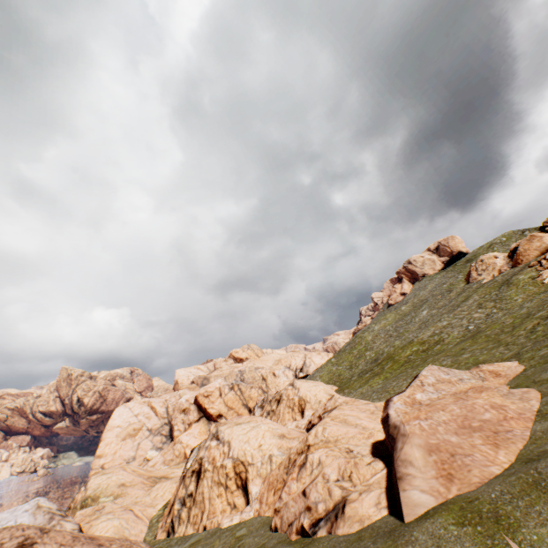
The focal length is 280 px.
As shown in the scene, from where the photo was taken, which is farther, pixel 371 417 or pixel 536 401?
pixel 371 417

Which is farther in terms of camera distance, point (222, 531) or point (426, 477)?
point (222, 531)

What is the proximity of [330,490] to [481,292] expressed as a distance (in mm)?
62025

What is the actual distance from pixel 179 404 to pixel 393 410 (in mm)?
75017

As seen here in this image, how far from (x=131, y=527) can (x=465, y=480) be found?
2714cm

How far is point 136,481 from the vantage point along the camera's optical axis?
3537 cm

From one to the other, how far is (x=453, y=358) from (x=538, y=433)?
23164mm

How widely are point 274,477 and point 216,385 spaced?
6301cm

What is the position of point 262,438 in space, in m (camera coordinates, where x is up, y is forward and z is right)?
(-12.65, 21.63, -0.87)

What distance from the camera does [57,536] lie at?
1162 cm

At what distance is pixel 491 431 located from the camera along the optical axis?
9.60 metres

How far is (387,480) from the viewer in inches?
406

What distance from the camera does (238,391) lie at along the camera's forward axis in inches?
2899

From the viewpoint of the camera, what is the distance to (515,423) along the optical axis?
9.80 m

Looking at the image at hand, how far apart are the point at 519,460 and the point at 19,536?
17413 millimetres

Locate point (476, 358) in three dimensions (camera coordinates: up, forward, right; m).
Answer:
(-7.94, 25.96, 18.75)

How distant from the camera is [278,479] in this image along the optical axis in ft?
53.9

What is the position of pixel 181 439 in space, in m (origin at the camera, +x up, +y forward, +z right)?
(-38.74, 66.13, -21.61)

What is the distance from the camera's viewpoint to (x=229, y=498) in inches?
747

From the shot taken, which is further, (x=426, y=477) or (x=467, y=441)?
(x=467, y=441)

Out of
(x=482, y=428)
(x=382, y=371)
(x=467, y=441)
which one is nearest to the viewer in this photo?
(x=467, y=441)

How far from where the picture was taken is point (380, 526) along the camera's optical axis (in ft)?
24.9

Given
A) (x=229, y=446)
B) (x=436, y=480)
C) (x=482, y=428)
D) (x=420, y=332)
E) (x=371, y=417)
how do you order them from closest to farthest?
1. (x=436, y=480)
2. (x=482, y=428)
3. (x=371, y=417)
4. (x=229, y=446)
5. (x=420, y=332)
